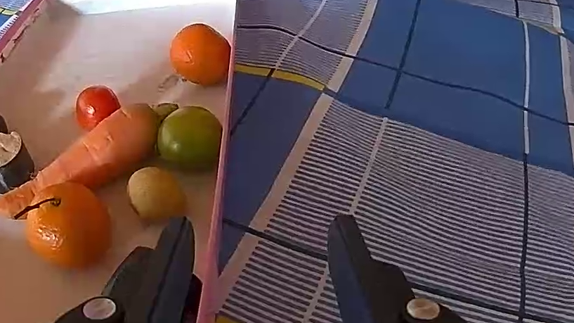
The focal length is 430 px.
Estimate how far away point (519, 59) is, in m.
0.293
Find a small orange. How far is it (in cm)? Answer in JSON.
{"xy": [200, 53], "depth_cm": 25.5}
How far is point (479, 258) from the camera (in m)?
0.181
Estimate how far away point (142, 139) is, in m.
0.217
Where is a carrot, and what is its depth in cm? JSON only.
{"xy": [102, 154], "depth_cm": 20.7}
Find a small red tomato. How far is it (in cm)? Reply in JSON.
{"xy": [95, 103], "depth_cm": 23.6}
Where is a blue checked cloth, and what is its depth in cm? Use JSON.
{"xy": [524, 138], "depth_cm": 24.0}
